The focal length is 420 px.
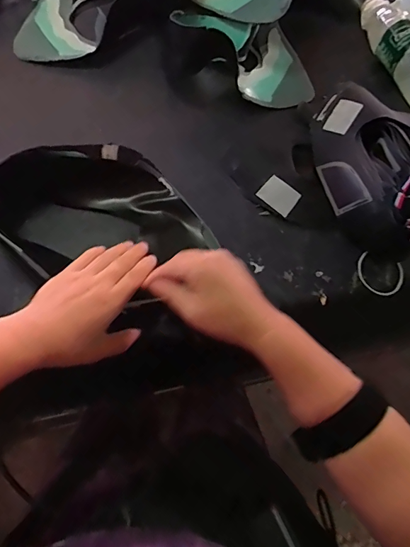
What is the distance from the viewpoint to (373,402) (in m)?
0.304

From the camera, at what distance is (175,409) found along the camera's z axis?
614 mm

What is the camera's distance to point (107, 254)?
0.391 metres

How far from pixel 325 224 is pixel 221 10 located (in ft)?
1.041

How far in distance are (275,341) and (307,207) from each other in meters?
0.207

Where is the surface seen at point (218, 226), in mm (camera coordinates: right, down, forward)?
(15, -53, 459)

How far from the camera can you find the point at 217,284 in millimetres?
322

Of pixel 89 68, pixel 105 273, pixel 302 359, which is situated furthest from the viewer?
pixel 89 68

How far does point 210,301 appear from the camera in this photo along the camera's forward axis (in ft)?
1.054

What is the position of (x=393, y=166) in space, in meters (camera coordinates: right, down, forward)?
(0.204, -0.117, 0.439)

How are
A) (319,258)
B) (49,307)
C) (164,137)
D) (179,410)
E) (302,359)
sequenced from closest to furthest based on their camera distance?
(302,359) → (49,307) → (319,258) → (164,137) → (179,410)

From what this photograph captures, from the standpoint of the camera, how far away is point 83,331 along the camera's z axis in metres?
0.335

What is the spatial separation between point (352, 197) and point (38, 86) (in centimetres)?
42.3

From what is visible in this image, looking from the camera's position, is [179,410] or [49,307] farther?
[179,410]

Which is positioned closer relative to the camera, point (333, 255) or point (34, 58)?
point (333, 255)

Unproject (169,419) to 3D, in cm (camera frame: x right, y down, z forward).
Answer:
(-4.9, 20.5, 61.1)

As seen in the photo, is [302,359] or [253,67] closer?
[302,359]

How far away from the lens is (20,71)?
546mm

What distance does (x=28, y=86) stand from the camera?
535mm

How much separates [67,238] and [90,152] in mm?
98

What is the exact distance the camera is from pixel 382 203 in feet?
1.334

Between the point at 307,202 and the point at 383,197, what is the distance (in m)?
0.085

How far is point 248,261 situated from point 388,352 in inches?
32.60
